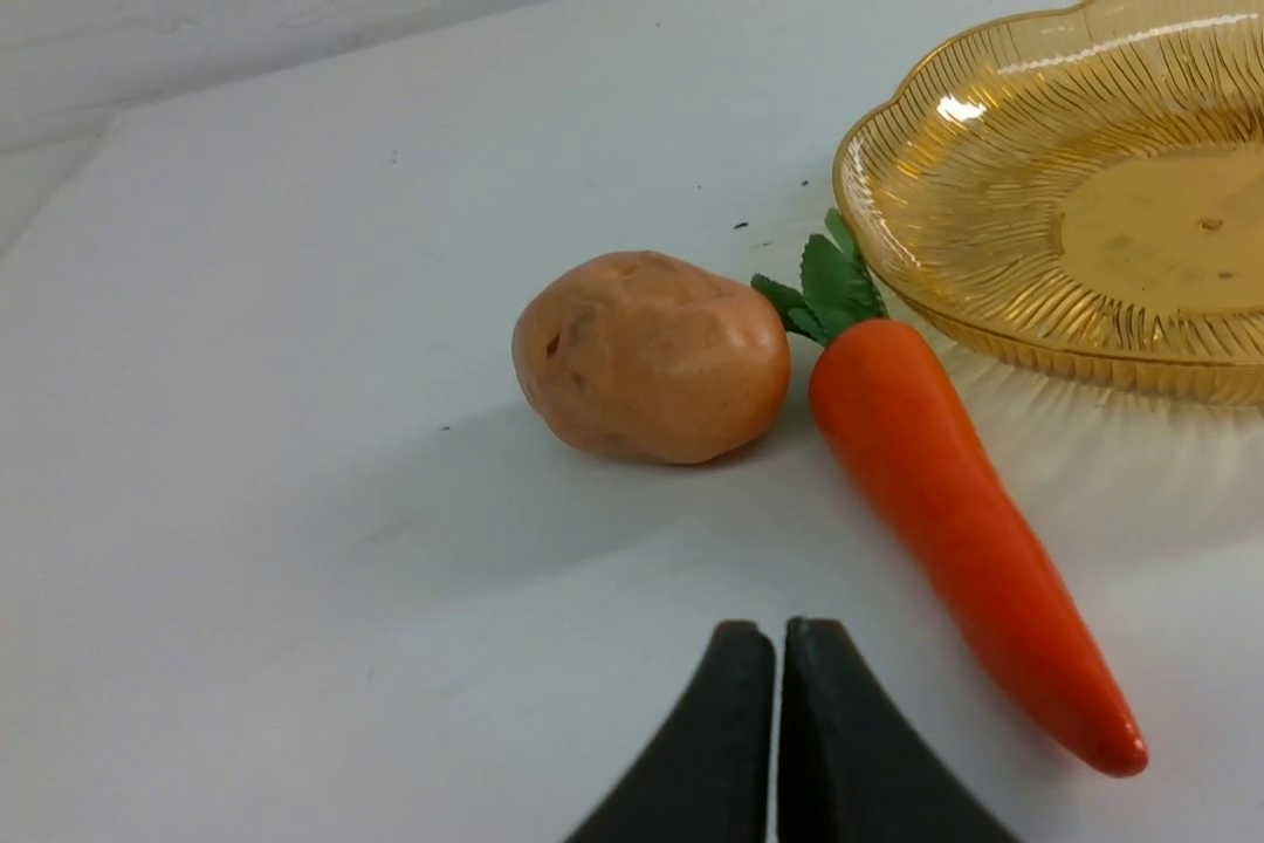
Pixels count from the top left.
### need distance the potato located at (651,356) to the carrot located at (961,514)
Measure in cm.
9.8 centimeters

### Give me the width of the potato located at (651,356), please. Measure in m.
0.085 meters

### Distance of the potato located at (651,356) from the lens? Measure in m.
0.298 meters

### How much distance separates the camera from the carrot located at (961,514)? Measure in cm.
26.2 centimeters

